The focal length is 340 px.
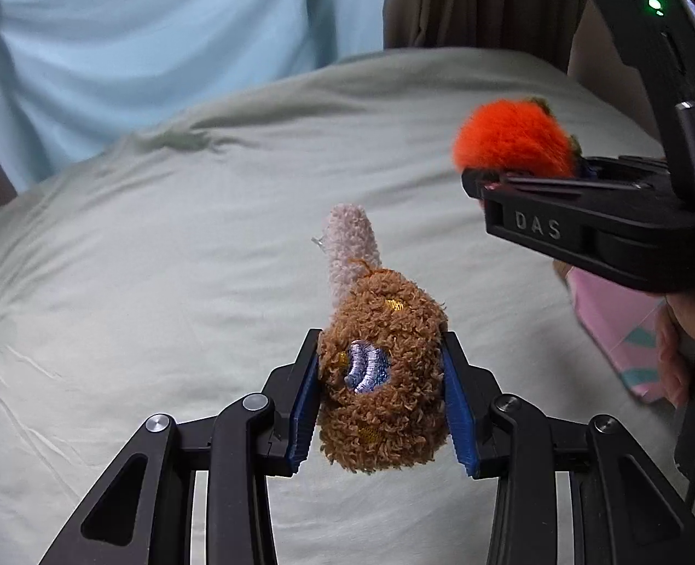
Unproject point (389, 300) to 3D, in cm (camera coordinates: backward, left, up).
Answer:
(-11.1, -1.4, -0.6)

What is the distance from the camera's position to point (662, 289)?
5.7cm

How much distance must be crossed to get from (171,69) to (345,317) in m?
0.875

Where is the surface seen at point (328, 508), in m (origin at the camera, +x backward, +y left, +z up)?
(-0.185, 0.016, -0.149)

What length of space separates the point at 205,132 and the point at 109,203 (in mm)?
188

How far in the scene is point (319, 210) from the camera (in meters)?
0.350

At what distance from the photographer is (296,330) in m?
0.269

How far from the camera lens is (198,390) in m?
0.242

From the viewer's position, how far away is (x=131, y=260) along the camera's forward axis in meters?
0.333

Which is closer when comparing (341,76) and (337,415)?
(337,415)

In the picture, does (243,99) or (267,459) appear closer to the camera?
(267,459)

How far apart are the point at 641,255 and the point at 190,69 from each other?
923mm

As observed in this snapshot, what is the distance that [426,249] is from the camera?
0.999 ft

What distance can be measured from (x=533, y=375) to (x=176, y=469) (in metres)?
0.243

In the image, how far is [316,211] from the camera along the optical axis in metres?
0.349

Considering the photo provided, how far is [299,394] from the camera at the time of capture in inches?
3.36

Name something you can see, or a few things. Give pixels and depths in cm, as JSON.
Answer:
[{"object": "brown curly plush", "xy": [383, 385], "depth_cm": 9.5}]

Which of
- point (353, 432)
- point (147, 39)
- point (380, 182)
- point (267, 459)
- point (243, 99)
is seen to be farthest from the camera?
point (147, 39)
